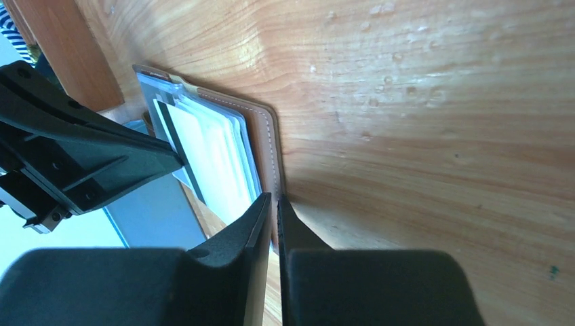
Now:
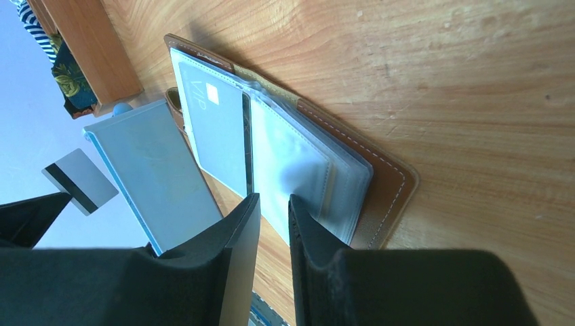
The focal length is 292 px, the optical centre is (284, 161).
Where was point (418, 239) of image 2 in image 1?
hidden
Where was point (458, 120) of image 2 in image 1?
[394, 165]
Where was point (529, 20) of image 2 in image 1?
[439, 95]
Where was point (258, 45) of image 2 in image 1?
[229, 79]
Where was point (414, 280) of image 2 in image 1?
on the gripper
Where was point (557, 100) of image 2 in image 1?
[463, 159]
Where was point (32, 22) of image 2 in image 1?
[9, 27]
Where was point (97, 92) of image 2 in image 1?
hidden
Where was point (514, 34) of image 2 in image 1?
[430, 104]
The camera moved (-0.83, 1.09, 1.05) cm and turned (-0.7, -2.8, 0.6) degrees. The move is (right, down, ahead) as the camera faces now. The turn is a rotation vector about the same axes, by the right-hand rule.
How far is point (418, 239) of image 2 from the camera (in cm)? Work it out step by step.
In image 1: hidden, so can't triangulate
Depth: about 11.0 cm
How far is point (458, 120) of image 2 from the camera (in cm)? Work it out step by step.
In image 1: (394, 165)
Lens distortion: small
Without the rotation = (394, 165) rotated by (0.7, 2.8, -0.6) degrees = (411, 160)
Shift in x = 411 - 458 = -47 px
Pixels from centre = 411 - 284 = 127 px
Depth = (focal length * move right - pixels from centre * move ahead) / shift = (292 * (-0.83) - 127 * 1.05) / (-47) = (-242.36 - 133.35) / (-47) = -375.71 / (-47) = 8.0 cm
